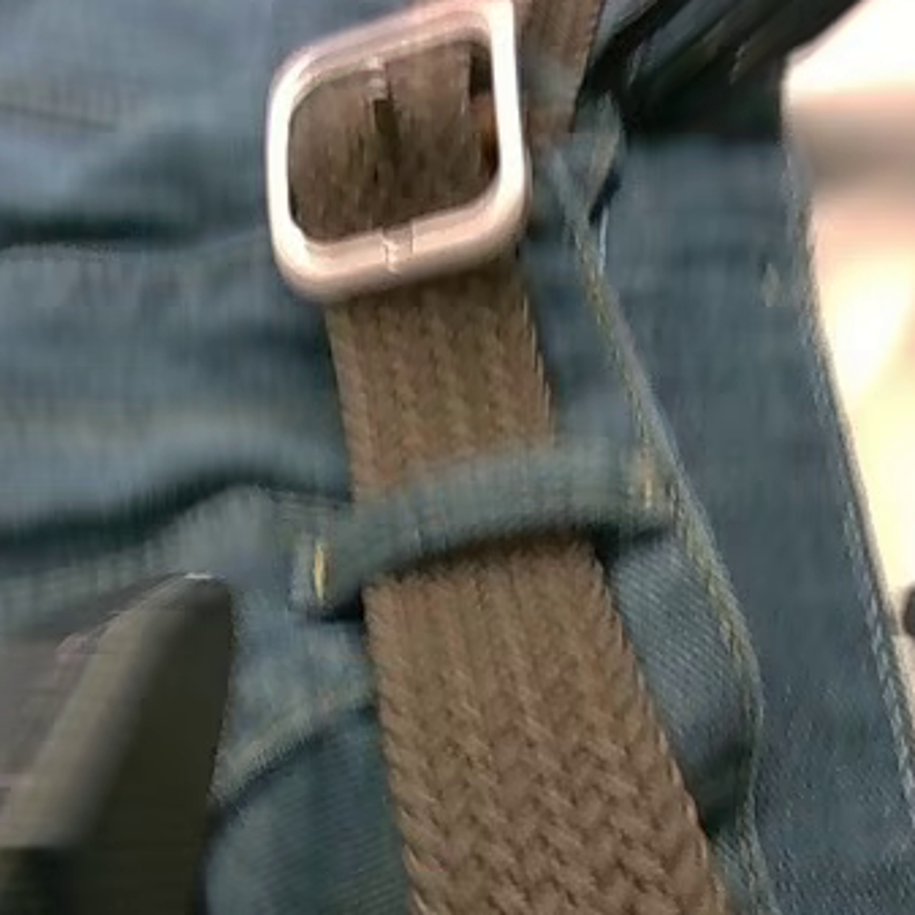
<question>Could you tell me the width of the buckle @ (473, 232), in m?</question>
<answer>0.045</answer>
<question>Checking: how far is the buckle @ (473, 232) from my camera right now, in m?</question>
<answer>0.177</answer>
